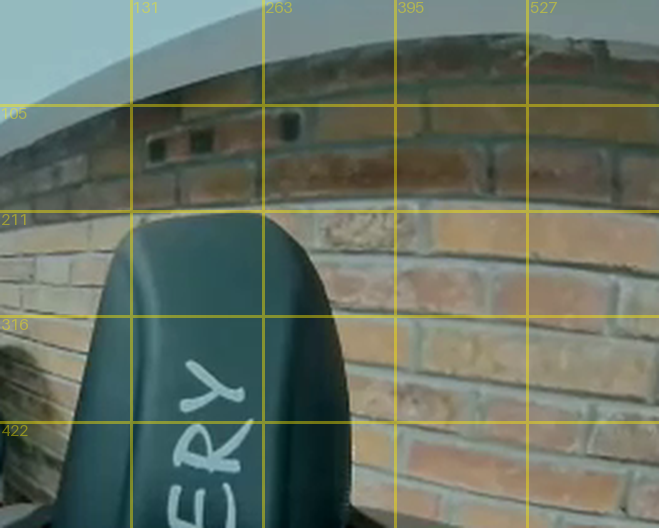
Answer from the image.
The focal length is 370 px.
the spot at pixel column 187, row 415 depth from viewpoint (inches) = 2.6
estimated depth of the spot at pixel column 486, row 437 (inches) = 14.5
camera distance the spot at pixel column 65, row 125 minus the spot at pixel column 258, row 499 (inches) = 16.1
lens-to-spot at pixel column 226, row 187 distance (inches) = 17.9
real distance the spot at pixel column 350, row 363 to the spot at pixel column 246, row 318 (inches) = 13.4
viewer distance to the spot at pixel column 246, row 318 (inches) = 3.3
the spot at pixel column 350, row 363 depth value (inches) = 16.1
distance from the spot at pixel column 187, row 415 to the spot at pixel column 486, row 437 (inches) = 15.2
